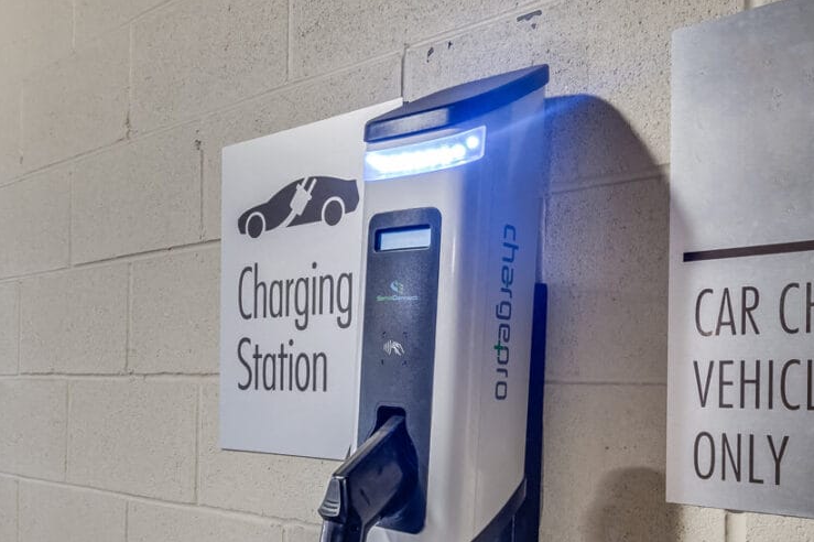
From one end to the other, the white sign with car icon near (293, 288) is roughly 41.5 centimeters.
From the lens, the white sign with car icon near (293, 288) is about 121.6 centimeters away.
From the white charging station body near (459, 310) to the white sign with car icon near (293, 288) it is 43.5 centimeters.
